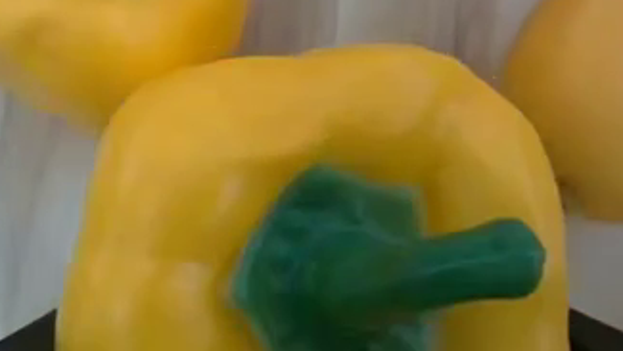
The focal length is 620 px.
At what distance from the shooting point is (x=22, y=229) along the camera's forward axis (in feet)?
0.520

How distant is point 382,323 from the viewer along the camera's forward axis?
2.70 inches

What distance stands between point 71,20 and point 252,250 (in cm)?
5.4

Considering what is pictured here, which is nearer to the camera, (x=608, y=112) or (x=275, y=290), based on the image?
(x=275, y=290)

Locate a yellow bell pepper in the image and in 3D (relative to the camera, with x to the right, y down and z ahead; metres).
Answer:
[317,305], at (0.000, 0.015, 0.070)

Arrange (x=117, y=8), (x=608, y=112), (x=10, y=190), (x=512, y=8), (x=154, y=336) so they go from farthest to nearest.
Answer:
1. (x=512, y=8)
2. (x=10, y=190)
3. (x=608, y=112)
4. (x=117, y=8)
5. (x=154, y=336)

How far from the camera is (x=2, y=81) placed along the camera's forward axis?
4.40 inches

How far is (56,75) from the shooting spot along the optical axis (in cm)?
10.3

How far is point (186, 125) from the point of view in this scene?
7.3 centimetres

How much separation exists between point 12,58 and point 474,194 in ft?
0.252

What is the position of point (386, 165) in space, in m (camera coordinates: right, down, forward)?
(0.009, -0.001, 0.078)

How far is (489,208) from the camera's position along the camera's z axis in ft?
0.257

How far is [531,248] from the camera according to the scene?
0.063m

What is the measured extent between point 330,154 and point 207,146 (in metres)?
0.015

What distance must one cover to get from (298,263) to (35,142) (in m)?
0.118

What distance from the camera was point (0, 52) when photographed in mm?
100

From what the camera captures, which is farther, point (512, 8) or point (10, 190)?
point (512, 8)

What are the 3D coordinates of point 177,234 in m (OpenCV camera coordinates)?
(-0.016, 0.007, 0.070)
